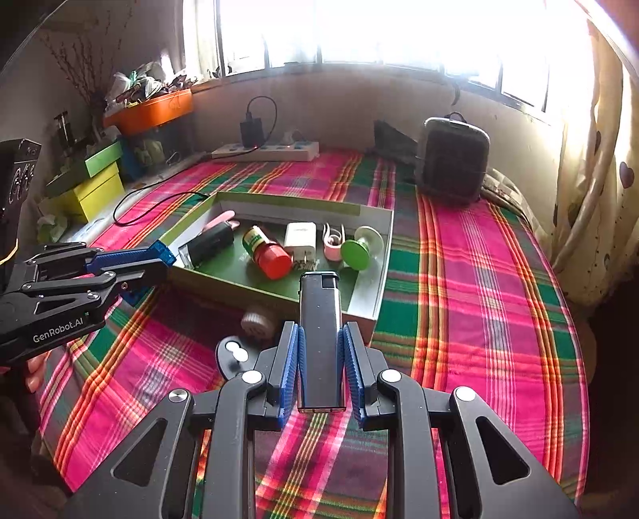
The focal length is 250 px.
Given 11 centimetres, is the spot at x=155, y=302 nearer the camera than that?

no

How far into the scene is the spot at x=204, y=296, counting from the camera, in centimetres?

roughly 22.4 centimetres

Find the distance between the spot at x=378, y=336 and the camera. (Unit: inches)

roughly 7.5 inches

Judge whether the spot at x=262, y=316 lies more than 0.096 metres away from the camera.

yes

